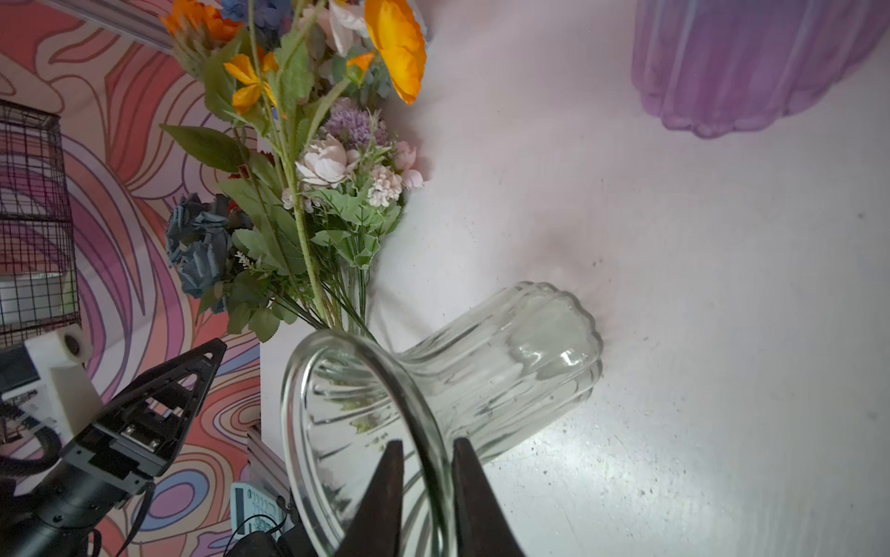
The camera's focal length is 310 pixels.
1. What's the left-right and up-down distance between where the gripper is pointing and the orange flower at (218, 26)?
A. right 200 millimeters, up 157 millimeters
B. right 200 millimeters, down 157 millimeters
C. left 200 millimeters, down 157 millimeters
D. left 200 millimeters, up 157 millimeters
D
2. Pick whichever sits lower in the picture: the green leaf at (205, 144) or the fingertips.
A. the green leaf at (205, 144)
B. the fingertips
B
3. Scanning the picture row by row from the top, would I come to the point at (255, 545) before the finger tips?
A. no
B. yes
A
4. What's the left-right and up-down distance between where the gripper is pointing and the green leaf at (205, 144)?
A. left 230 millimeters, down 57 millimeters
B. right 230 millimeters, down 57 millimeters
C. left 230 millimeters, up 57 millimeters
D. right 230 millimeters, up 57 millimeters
C
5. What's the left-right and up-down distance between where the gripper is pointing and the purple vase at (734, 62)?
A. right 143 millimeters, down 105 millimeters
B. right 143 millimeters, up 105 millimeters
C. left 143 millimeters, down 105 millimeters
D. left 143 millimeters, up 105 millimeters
B
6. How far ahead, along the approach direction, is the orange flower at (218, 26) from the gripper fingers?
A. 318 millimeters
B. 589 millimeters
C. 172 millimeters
A
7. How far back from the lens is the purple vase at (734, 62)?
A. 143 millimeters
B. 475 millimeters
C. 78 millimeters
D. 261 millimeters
A
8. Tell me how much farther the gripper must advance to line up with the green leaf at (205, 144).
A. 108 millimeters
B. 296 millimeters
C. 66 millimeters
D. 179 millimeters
B
